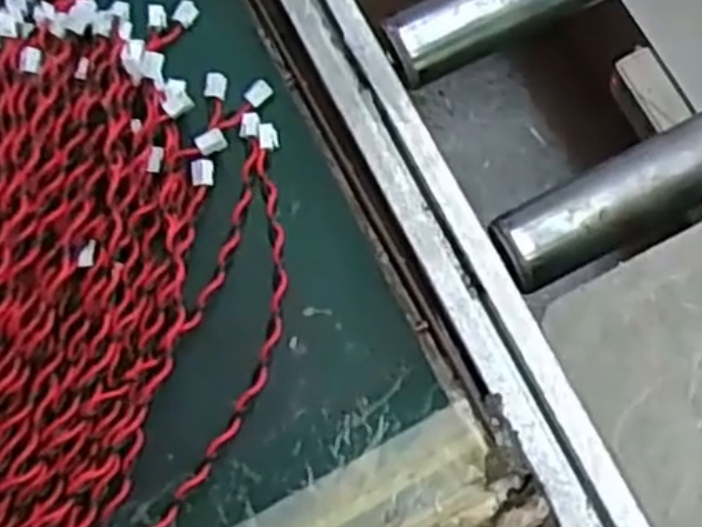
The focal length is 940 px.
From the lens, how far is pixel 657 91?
78.2 cm

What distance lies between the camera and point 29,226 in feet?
1.69

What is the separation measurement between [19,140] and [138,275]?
0.09 meters

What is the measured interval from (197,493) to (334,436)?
7.2cm

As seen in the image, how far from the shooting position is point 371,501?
47.1cm

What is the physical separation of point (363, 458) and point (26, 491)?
0.530 ft

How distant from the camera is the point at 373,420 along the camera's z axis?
19.00 inches

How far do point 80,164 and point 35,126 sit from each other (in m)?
0.03

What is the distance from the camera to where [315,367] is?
19.48 inches

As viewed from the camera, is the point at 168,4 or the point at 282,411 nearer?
the point at 282,411

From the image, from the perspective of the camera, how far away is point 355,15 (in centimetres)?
57.7

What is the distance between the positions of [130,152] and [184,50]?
73mm

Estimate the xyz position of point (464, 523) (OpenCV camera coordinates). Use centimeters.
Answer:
(5.5, 12.6, 45.7)

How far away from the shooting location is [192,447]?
0.49 meters

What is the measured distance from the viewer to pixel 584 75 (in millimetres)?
1186

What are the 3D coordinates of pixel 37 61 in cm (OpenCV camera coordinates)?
(-16.7, -11.0, 53.6)

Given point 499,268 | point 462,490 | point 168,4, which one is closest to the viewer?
point 462,490

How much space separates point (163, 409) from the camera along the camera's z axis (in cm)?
49.5

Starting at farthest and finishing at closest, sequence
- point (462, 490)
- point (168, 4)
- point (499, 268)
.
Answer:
1. point (168, 4)
2. point (499, 268)
3. point (462, 490)

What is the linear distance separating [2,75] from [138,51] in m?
0.07

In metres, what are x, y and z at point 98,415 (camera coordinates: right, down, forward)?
(-0.123, 0.075, 0.493)

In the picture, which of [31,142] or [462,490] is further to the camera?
[31,142]

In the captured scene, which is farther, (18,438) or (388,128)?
(388,128)
